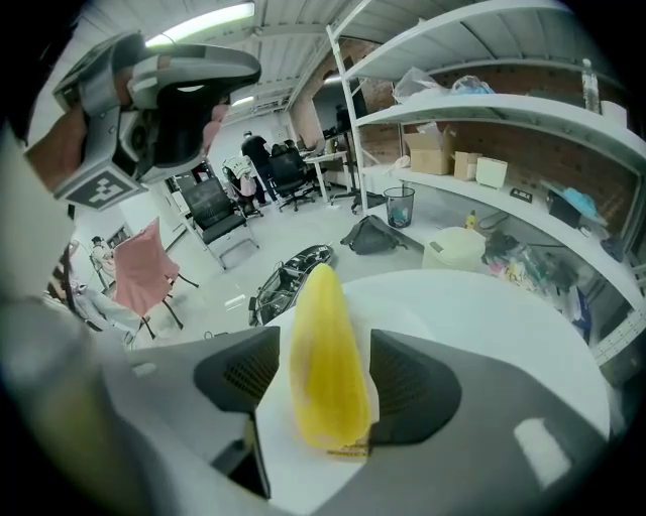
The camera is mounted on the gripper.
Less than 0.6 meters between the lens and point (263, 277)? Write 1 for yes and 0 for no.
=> 0
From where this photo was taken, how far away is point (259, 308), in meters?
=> 0.89 meters
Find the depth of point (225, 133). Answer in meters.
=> 3.33 meters
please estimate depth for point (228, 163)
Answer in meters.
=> 1.94 meters
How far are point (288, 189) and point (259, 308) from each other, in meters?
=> 2.01 meters
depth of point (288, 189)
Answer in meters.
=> 2.31 meters
